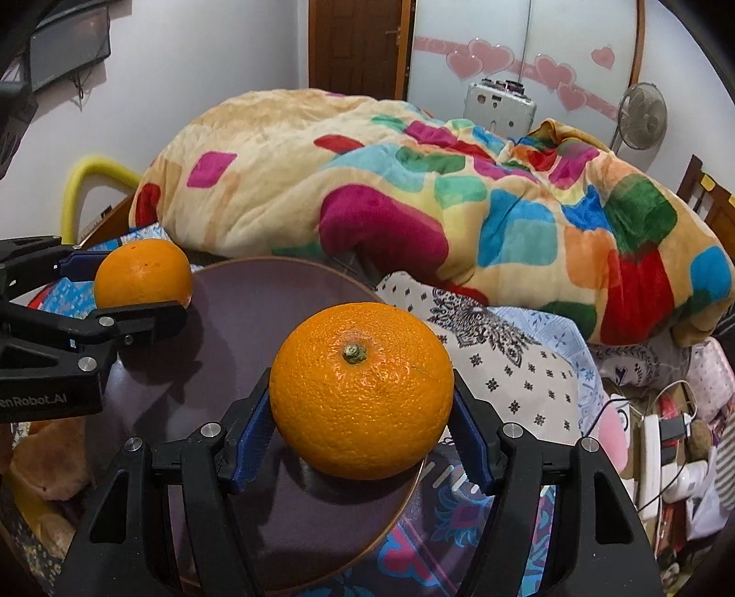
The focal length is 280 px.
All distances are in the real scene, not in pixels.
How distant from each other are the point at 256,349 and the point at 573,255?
38.5 cm

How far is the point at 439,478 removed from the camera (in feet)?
0.374

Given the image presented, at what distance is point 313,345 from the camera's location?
8.9cm

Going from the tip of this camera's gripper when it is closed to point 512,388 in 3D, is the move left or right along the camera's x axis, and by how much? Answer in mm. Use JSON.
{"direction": "right", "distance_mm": 85}

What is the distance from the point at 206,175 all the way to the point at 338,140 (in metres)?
0.238

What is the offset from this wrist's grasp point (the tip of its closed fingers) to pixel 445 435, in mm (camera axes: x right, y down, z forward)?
(43, 30, 0)

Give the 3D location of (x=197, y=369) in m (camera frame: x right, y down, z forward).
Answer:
(-0.093, 0.037, 0.142)

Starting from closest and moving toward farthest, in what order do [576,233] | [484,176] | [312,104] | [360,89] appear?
[576,233], [484,176], [312,104], [360,89]

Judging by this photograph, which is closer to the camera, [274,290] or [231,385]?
[231,385]

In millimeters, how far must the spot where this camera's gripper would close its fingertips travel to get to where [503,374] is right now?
82

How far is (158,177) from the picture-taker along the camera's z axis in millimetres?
453

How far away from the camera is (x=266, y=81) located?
156.5 cm

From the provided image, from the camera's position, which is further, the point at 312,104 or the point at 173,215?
the point at 312,104

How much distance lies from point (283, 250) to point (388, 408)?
0.301 metres

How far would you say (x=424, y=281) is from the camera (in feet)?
1.057

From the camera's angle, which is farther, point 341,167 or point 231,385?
point 341,167

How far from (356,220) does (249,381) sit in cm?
20.4

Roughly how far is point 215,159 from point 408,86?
157.7 cm

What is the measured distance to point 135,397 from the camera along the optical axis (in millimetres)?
123

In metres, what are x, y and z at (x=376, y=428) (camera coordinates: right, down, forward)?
(0.005, 0.034, 0.073)

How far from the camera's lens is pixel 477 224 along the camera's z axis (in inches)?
12.93

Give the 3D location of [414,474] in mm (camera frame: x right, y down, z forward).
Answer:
(22, 69, 99)

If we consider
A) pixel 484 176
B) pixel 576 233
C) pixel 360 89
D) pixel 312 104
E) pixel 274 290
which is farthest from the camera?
pixel 360 89

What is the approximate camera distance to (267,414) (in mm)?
90

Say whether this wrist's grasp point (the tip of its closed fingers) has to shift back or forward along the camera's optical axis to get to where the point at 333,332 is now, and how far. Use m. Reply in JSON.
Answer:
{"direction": "back", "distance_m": 0.038}

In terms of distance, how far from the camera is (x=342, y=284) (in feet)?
0.567

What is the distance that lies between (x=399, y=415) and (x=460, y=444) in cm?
2.8
